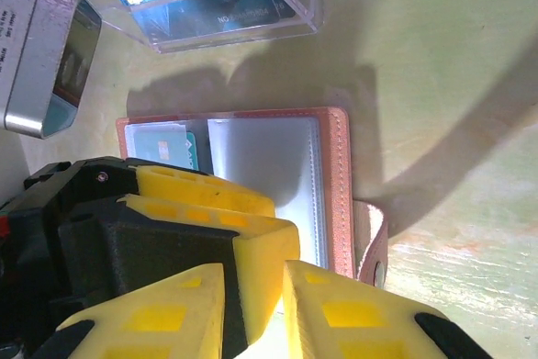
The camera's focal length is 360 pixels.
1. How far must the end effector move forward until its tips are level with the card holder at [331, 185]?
about 2.4 inches
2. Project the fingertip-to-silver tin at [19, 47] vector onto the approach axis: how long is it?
about 1.3 inches
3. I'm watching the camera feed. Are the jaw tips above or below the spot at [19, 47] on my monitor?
below
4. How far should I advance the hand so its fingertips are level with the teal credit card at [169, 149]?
about 4.4 inches
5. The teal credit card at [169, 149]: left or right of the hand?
left
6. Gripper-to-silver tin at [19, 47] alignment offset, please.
left by 2.6 inches, then up by 2.1 inches
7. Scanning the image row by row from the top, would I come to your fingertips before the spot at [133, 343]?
yes
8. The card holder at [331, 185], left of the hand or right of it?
right
